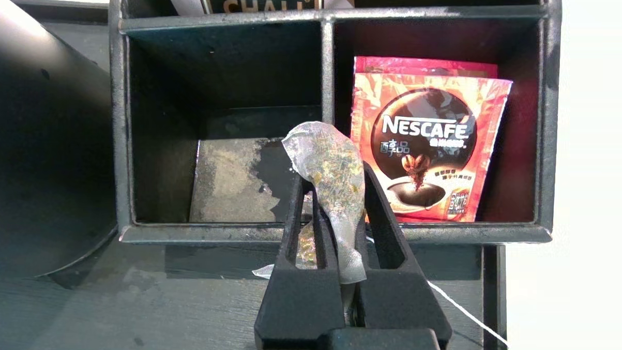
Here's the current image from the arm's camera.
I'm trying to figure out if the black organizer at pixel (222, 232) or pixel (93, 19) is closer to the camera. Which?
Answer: the black organizer at pixel (222, 232)
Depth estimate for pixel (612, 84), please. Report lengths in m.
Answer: about 0.202 metres
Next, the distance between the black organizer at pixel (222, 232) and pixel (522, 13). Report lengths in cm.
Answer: about 13.7 centimetres
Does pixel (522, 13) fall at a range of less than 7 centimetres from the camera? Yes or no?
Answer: no
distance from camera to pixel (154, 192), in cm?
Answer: about 14.7 centimetres
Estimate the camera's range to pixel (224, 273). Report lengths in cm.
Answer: about 18.4 centimetres
